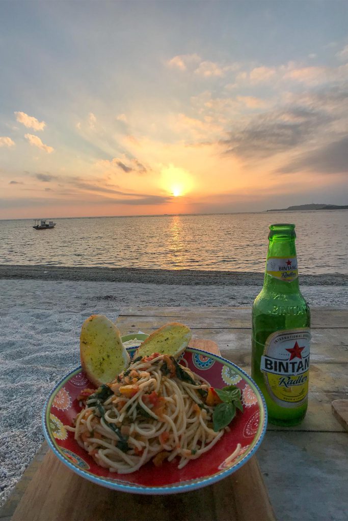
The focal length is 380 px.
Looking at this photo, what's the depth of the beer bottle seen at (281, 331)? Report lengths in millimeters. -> Relative to the camera, the beer bottle seen at (281, 331) sits at a depth of 399 millimeters.
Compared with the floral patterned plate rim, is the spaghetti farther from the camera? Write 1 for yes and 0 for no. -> 1
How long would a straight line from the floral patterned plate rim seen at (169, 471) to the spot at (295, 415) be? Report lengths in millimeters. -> The 3D distance between the floral patterned plate rim seen at (169, 471) and the spot at (295, 415) comes to 168 millimeters.
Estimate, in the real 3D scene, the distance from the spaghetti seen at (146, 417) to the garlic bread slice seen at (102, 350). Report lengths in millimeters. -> The garlic bread slice seen at (102, 350) lies at a distance from the spaghetti seen at (146, 417) of about 109 millimeters.
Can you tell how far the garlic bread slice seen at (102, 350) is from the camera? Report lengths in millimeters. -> Looking through the camera, the garlic bread slice seen at (102, 350) is about 464 millimeters away.
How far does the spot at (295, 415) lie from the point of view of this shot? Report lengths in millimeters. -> By my estimate, the spot at (295, 415) is 427 millimeters from the camera.
